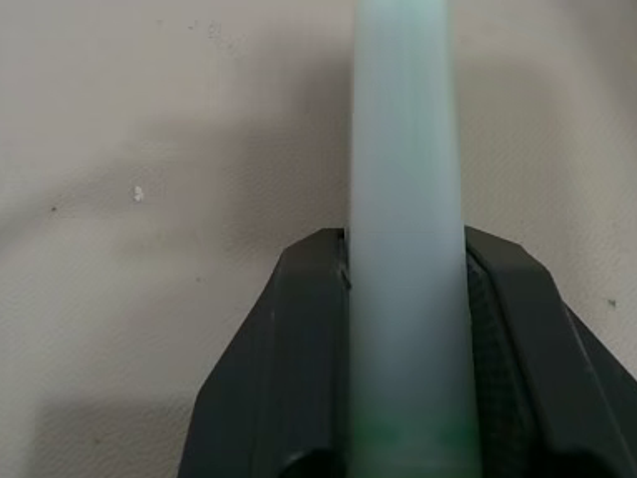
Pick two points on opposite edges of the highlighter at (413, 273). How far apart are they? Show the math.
Real size ≈ 1.5 cm
Edge pixels: (350, 273), (466, 273)
Apparent size = 466 - 350 = 116 px
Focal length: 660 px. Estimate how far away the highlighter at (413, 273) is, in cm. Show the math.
Distance = focal length · real size / apparent size = 660 · 1.5 / 116 = 8.5 cm
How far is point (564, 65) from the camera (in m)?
0.13
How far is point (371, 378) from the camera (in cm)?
7.6
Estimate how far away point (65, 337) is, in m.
0.10
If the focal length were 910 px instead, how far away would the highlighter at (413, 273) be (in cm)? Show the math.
Distance = focal length · real size / apparent size = 910 · 1.5 / 116 = 11.8 cm
